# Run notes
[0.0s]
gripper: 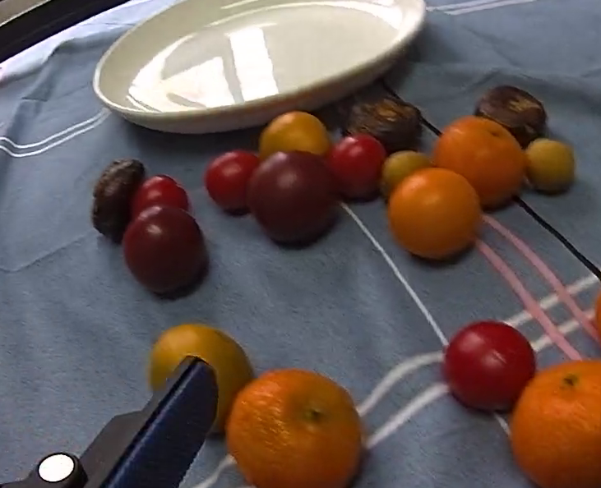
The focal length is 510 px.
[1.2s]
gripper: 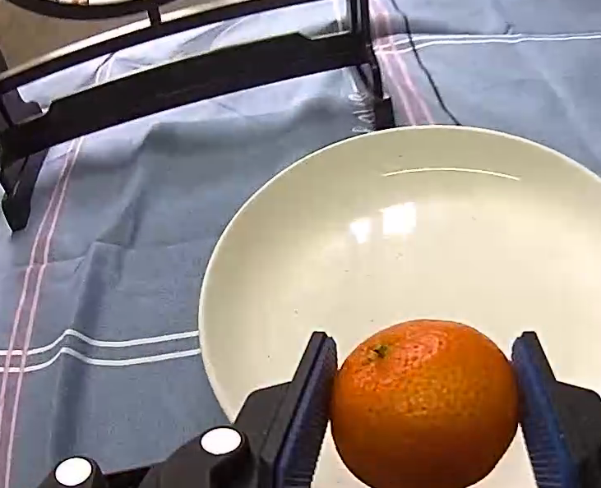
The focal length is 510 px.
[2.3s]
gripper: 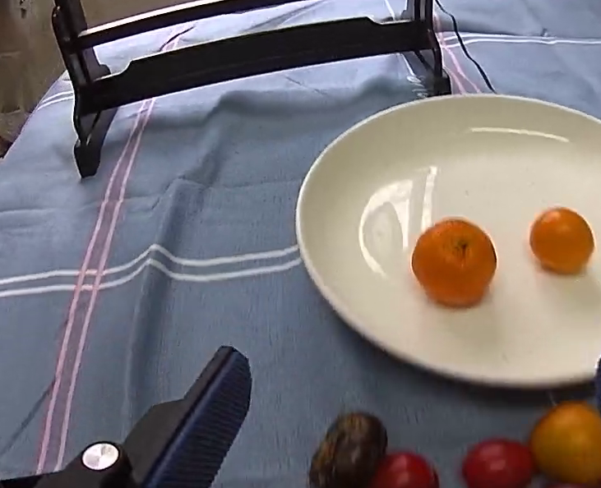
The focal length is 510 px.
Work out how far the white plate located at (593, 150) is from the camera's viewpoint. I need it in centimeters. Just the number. 32.5
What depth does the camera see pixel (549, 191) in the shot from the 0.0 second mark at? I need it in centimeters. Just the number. 22.2
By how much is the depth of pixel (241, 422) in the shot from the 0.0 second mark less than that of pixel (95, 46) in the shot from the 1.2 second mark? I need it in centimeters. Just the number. 23.2
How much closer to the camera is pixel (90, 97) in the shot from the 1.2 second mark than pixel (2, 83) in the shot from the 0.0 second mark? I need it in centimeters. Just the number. 7.3
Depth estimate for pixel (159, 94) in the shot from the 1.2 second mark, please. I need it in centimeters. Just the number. 41.9
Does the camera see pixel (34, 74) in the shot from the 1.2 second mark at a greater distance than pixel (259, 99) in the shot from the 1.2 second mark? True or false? false
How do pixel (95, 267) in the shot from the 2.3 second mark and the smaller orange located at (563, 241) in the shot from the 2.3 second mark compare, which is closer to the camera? smaller orange located at (563, 241) in the shot from the 2.3 second mark
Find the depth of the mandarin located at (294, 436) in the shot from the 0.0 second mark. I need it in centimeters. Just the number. 13.9
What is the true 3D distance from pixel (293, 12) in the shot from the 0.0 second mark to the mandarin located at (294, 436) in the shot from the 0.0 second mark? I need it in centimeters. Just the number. 38.3
